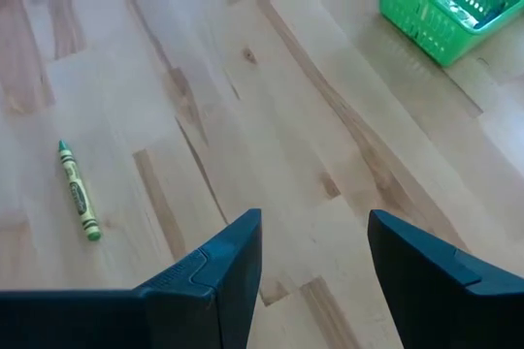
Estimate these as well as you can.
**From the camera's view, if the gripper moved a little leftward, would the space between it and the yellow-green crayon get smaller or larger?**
smaller

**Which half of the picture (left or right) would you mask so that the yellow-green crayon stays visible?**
right

